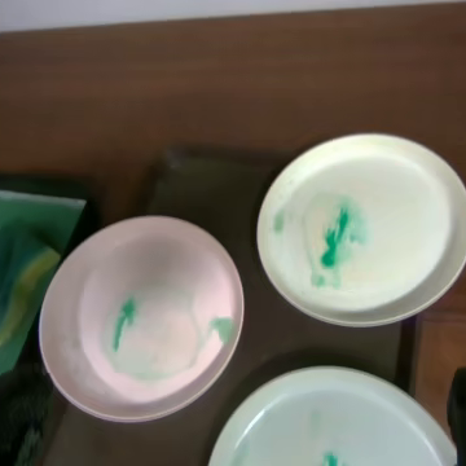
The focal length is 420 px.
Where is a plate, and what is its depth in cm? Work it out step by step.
Pixel: (141, 319)
Endpoints: (64, 396), (218, 242)
Span in pixels = sqrt((218 - 64)^2 + (396 - 242)^2) = 218 px
Actual span: about 18.9 cm
Distance from the camera = focal length * actual span / span in pixels = 420 * 18.9 / 218 = 36.4 cm
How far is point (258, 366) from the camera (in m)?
0.362
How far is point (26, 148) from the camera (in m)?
0.552
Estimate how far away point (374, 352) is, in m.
0.352
